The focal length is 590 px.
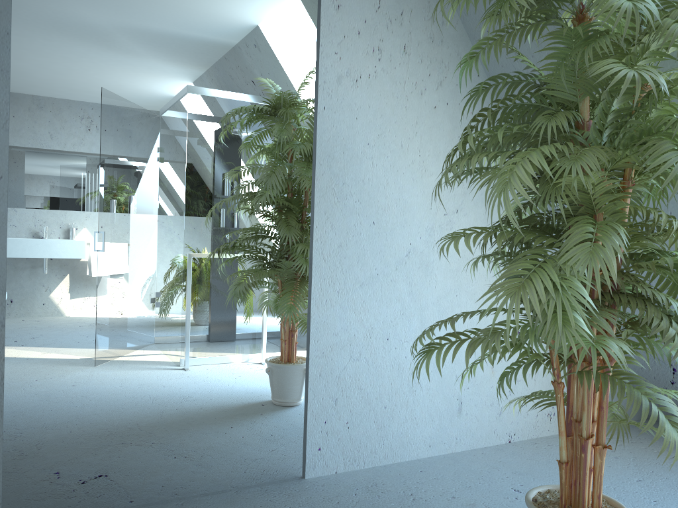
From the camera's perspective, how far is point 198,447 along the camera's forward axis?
2.24 metres

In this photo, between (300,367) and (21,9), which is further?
(300,367)

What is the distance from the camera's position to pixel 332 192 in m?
2.45

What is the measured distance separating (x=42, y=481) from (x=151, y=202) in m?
1.02

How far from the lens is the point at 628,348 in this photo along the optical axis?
1.38 m

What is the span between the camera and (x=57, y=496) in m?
2.02

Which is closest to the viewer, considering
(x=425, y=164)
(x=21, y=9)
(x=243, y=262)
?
(x=21, y=9)

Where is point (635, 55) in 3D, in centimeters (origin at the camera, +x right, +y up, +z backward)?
(72, 49, -143)

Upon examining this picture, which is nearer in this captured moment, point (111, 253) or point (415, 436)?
point (111, 253)

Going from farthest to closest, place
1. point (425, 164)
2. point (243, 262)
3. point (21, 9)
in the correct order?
point (425, 164), point (243, 262), point (21, 9)

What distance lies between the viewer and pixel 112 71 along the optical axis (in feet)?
6.72

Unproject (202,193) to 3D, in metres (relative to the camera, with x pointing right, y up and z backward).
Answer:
(-0.51, 0.23, -2.21)

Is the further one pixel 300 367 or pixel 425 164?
pixel 425 164

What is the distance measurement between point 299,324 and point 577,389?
1.13 meters

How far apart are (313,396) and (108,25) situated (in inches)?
63.1

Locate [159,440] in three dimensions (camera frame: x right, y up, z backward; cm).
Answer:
(-66, -69, -217)

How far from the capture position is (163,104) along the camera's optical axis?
2.13 metres

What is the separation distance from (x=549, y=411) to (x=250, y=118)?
2.15m

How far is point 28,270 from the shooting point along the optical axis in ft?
6.39

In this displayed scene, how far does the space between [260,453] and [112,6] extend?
1760mm

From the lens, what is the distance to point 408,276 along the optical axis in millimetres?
2647

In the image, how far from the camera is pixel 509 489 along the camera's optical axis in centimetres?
241

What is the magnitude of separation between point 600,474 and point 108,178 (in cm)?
182
